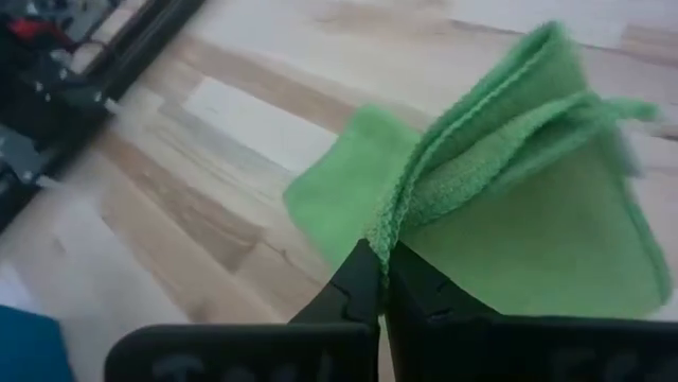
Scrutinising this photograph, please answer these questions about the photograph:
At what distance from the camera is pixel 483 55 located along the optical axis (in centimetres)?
25.5

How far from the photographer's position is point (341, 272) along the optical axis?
80 millimetres

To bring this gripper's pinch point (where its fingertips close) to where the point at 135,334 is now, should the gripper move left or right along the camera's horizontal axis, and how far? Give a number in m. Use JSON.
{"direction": "left", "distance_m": 0.032}

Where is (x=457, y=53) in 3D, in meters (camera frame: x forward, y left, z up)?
(0.264, -0.091, 0.107)

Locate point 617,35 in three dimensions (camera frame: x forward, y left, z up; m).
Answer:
(0.225, -0.183, 0.104)

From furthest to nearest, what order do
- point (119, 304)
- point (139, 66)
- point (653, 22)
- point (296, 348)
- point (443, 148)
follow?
point (139, 66), point (119, 304), point (653, 22), point (443, 148), point (296, 348)

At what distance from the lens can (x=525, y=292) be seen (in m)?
0.180

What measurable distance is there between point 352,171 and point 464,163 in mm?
131

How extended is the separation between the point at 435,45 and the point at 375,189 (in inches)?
5.23

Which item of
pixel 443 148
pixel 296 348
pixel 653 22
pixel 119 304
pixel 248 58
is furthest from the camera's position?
pixel 248 58

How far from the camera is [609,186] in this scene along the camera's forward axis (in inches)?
7.34

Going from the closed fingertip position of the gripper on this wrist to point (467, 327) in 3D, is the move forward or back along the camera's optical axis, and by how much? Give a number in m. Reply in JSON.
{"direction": "back", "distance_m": 0.062}

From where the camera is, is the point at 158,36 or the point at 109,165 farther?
the point at 158,36

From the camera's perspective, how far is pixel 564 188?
0.190 metres

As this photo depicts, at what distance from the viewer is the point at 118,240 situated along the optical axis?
307 mm

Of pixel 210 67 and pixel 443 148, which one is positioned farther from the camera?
pixel 210 67

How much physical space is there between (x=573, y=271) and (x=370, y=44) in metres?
0.231

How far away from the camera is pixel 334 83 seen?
29.6 cm

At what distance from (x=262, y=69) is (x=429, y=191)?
26.9cm

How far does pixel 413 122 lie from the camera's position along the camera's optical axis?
0.825 ft

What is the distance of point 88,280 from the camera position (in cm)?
29.9

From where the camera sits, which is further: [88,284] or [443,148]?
[88,284]

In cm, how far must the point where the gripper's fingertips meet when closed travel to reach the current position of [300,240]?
14.0

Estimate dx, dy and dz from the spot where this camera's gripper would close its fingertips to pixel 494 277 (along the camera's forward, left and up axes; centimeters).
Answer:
(7.7, -7.4, -2.7)

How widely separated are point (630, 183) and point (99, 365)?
14.70 inches

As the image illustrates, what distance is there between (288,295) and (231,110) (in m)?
0.188

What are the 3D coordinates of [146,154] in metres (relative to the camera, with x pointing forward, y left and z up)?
(0.344, 0.193, 0.038)
